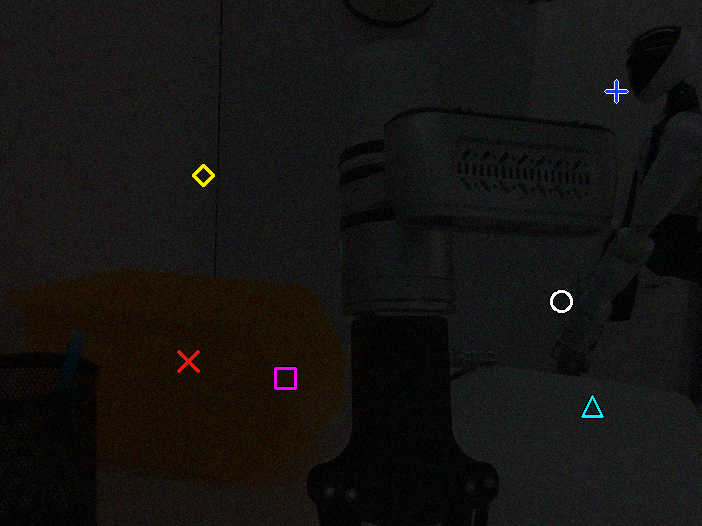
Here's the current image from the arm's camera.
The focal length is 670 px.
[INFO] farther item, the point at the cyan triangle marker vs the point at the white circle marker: The point at the white circle marker.
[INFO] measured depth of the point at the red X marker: 45 cm.
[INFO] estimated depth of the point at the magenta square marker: 56 cm.
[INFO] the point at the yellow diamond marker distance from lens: 88 cm.
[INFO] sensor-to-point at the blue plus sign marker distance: 223 cm.
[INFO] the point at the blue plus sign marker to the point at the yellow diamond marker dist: 180 cm.
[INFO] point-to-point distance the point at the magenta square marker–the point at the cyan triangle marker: 32 cm.
